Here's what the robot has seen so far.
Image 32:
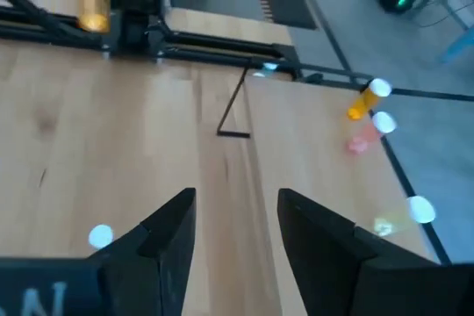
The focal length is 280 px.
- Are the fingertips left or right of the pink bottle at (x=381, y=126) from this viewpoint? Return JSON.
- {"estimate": "left"}
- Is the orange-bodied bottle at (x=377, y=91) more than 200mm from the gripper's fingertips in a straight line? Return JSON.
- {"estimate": true}
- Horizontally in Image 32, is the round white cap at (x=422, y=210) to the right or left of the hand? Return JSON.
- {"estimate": "right"}
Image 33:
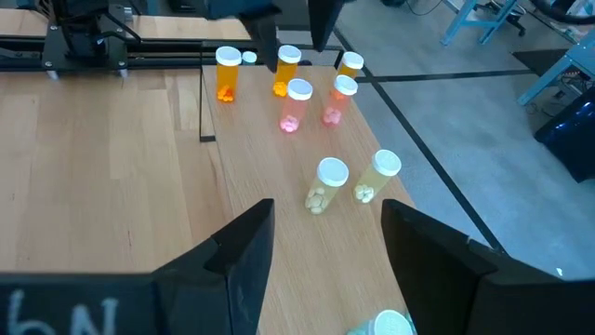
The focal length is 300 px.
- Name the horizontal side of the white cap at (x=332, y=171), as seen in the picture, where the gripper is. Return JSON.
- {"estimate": "left"}
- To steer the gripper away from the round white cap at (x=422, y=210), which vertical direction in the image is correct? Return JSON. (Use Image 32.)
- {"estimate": "up"}
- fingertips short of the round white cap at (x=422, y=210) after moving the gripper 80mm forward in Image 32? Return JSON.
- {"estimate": true}
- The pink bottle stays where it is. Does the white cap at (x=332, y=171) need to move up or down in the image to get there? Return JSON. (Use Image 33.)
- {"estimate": "up"}
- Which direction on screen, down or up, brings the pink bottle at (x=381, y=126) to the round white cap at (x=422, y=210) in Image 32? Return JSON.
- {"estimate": "down"}
